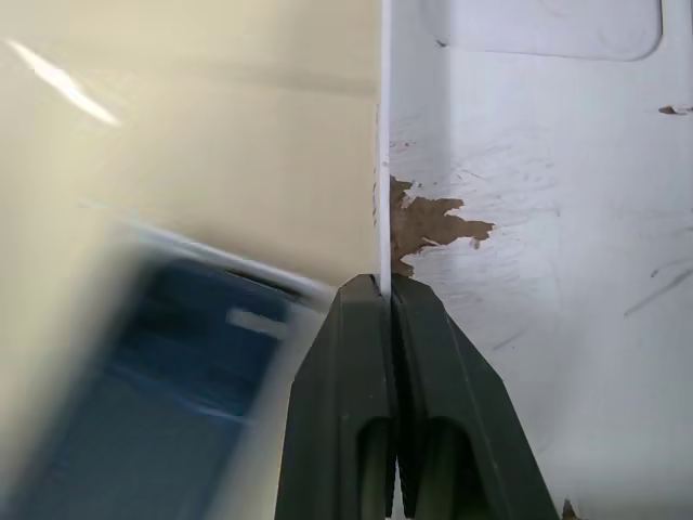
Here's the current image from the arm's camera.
<question>The lid at <541, 218> is how far from the camera? [mm] Answer in a sentence.</question>
<answer>I'd say 123 mm.</answer>
<question>Find the depth of the spot at pixel <427, 120>. [mm] Answer in a sentence.</question>
<answer>Its depth is about 121 mm.</answer>
<question>What's the distance from my viewpoint to the spot at pixel <511, 194>? [mm] Tell me briefly.</question>
<answer>Around 121 mm.</answer>
<question>If I'm looking through this camera, how far away is the spot at pixel <439, 21>? [mm] Tell me briefly.</question>
<answer>133 mm from the camera.</answer>
